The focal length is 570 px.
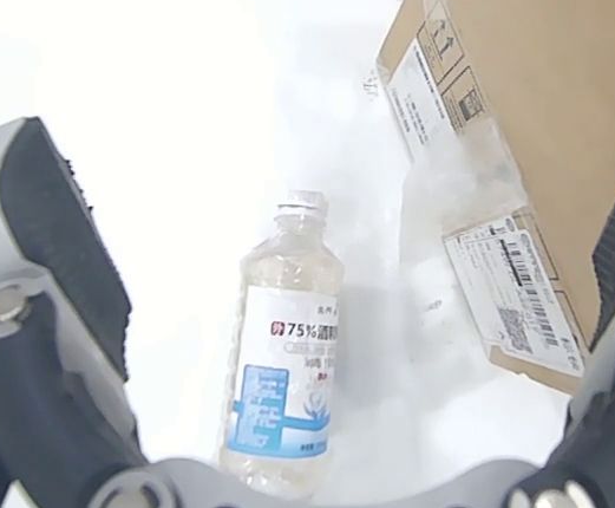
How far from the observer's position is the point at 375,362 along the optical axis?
401 millimetres

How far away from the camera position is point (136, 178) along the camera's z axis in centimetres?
39.2

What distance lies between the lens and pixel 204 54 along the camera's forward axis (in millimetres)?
400

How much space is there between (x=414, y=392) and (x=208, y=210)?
0.189m

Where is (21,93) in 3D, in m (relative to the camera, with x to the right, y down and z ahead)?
(-0.202, -0.111, 0.389)

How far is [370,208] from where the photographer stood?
40.6 centimetres

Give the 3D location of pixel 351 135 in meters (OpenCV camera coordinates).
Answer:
(0.032, -0.086, 0.406)

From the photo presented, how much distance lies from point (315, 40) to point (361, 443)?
0.284 metres

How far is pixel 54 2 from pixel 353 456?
38.0 centimetres

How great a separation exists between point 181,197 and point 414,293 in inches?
6.98

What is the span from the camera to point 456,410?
40.7cm

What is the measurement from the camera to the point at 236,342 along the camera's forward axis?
358mm

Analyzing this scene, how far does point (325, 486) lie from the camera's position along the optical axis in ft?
1.283

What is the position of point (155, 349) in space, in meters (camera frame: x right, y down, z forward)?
(-0.098, 0.060, 0.388)

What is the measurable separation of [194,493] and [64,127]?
378 mm

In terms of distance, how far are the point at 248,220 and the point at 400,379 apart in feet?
0.496

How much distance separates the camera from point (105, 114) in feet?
1.288

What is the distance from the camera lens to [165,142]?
1.295 feet
